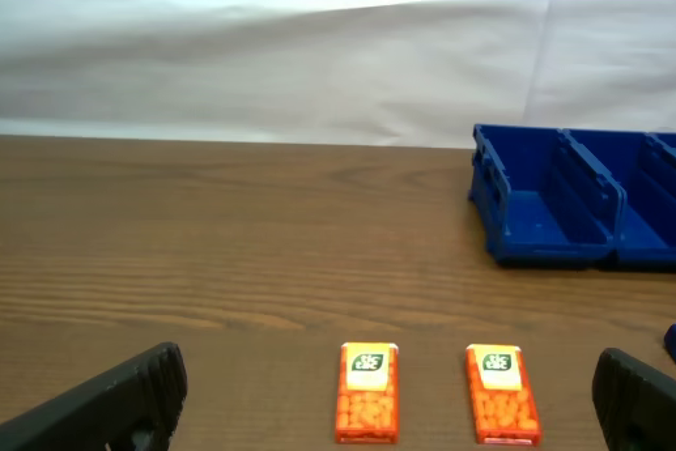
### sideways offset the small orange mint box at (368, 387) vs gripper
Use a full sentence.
In the left-right direction, the small orange mint box at (368, 387) is displaced from the claw by 1.6 cm to the left.

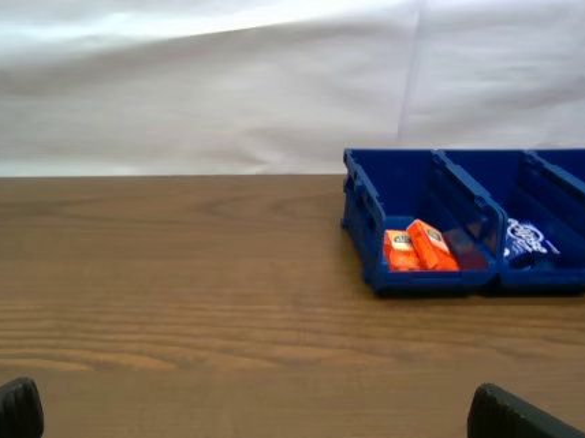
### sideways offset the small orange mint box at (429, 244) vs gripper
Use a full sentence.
In the left-right direction, the small orange mint box at (429, 244) is displaced from the claw by 14.6 cm to the right.

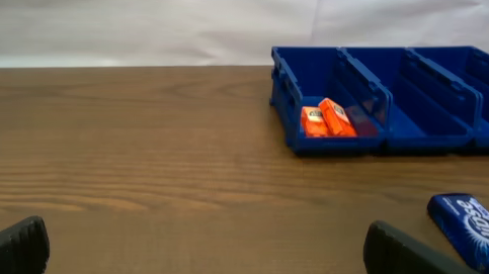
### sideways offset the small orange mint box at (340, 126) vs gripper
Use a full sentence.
In the left-right direction, the small orange mint box at (340, 126) is displaced from the claw by 14.9 cm to the right.

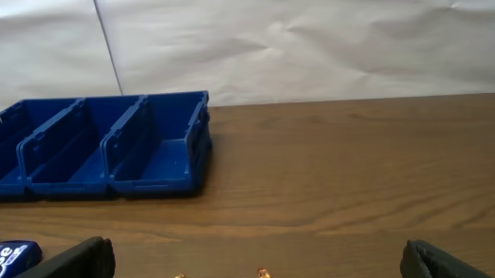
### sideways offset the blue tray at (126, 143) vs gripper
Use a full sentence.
In the left-right direction, the blue tray at (126, 143) is displaced from the claw by 17.5 cm to the left.

